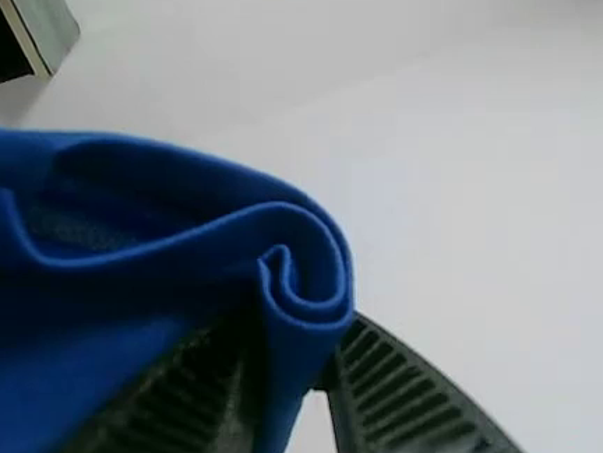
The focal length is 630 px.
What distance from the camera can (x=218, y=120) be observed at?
1.440 metres

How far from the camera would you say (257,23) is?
1358mm

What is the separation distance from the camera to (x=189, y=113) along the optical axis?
4.701 ft

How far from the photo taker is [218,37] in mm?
1368

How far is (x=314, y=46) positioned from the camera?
1.385 meters

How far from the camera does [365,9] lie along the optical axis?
53.57 inches

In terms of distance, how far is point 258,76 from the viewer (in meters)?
1.404
